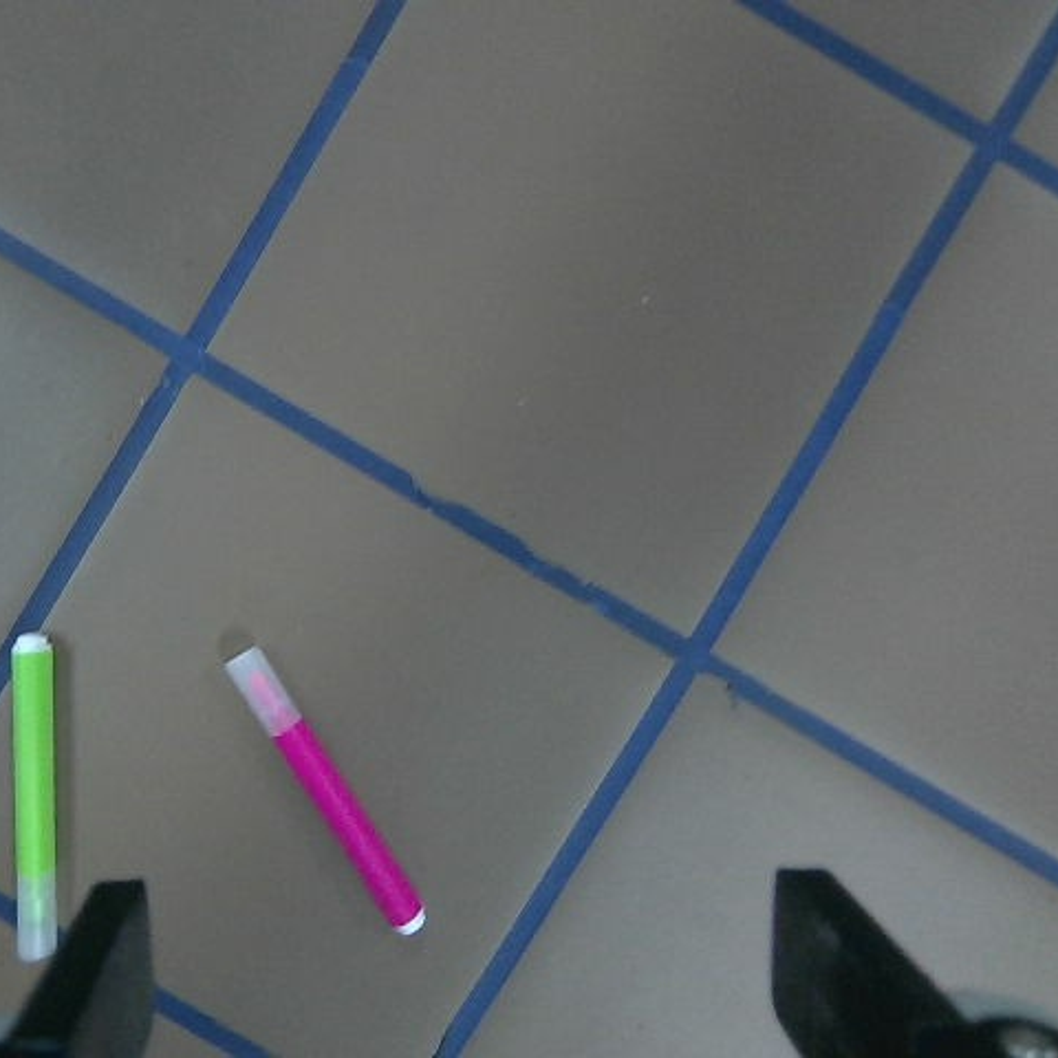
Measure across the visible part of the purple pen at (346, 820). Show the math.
True size ≈ 13.5 cm
Opposite edges: (240, 655), (418, 931)
Size in the image = sqrt((418 - 240)^2 + (931 - 655)^2) = 328 px
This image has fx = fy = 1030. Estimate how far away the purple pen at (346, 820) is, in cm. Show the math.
Distance from the camera = focal length * true size / size in the image = 1030 * 13.5 / 328 = 42.4 cm
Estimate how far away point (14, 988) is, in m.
0.43
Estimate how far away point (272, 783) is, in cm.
42.4
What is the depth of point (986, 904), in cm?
41.8
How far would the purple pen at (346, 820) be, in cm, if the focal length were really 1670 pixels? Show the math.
Distance from the camera = focal length * true size / size in the image = 1670 * 13.5 / 328 = 68.7 cm
